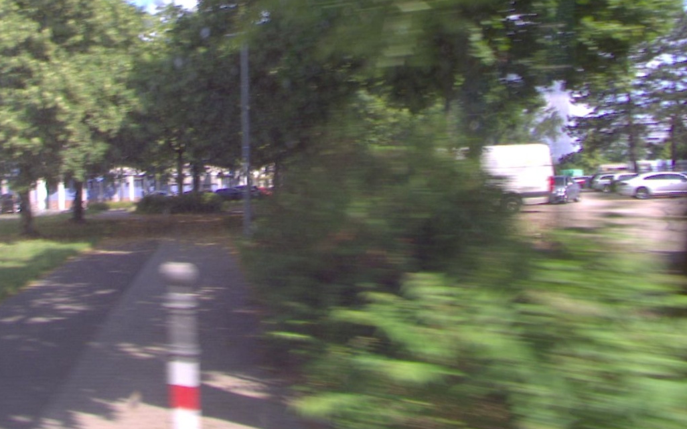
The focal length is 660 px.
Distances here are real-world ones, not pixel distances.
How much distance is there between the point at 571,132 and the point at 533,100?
51879 millimetres

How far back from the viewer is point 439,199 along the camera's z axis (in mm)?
5003

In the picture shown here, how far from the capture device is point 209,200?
32768 mm

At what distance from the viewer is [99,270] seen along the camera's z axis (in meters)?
9.75

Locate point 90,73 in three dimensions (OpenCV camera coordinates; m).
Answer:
(-6.55, -3.50, 16.15)

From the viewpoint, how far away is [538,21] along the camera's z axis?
1298cm

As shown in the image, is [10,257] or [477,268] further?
[10,257]

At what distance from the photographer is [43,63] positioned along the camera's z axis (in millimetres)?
15220

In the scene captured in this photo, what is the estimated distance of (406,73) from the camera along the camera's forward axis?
47.2 feet

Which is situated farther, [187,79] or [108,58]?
[108,58]

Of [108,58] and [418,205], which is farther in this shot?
[108,58]

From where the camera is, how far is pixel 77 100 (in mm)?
15224

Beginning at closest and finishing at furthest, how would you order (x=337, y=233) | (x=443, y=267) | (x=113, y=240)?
(x=337, y=233) → (x=443, y=267) → (x=113, y=240)

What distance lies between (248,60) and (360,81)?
8833mm

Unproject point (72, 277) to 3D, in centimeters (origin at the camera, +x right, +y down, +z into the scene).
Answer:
(-384, 88, 896)

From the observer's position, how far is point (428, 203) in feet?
17.2

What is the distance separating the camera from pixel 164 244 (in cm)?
1351

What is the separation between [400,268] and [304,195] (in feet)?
3.22

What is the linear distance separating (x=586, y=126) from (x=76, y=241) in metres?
61.7

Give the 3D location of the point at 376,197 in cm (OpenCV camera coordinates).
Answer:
(23, -12, 499)

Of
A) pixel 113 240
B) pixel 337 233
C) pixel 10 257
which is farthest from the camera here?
pixel 113 240

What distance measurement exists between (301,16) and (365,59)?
77cm

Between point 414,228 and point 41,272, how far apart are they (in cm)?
704
